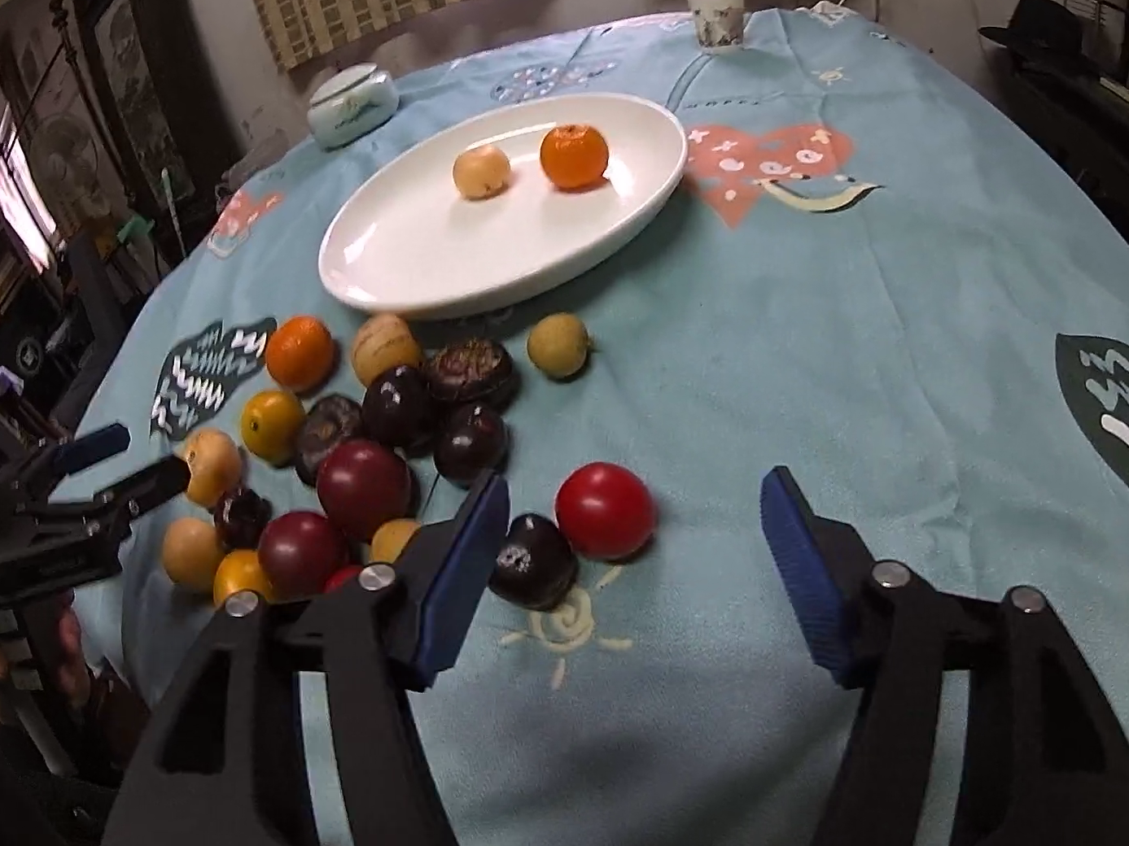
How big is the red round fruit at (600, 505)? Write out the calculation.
True size ≈ 3.3 cm
Endpoints: (574, 472), (636, 551)
Apparent size = √((636 − 574)² + (551 − 472)²) = 100 px
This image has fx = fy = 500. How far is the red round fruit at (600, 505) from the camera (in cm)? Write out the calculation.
Distance from the camera = focal length × true size ÷ apparent size = 500 × 3.3 ÷ 100 = 16.5 cm
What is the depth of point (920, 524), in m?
0.143
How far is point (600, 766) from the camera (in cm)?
11.0
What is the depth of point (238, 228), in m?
0.451
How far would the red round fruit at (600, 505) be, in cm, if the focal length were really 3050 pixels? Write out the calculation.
Distance from the camera = focal length × true size ÷ apparent size = 3050 × 3.3 ÷ 100 = 100.7 cm
